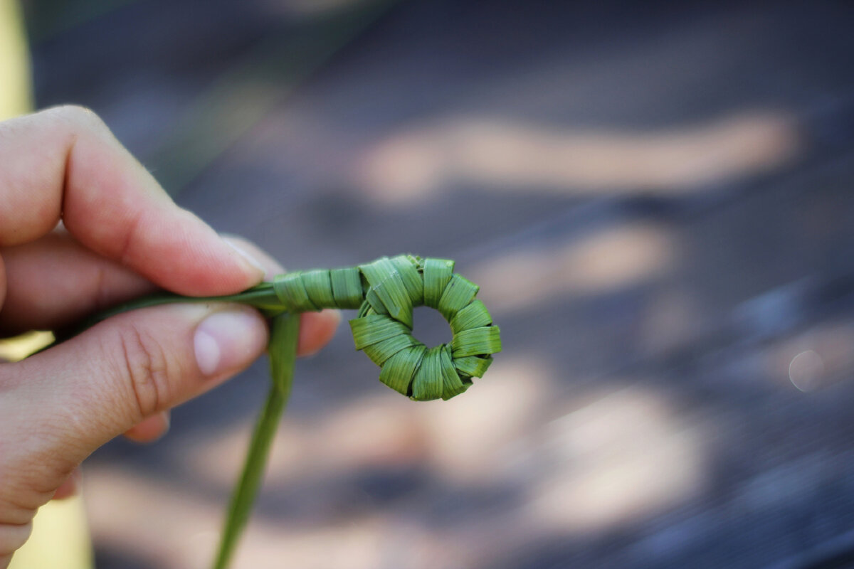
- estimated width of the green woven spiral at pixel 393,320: 2.7 cm.
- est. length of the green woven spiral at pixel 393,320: 4.7 cm.
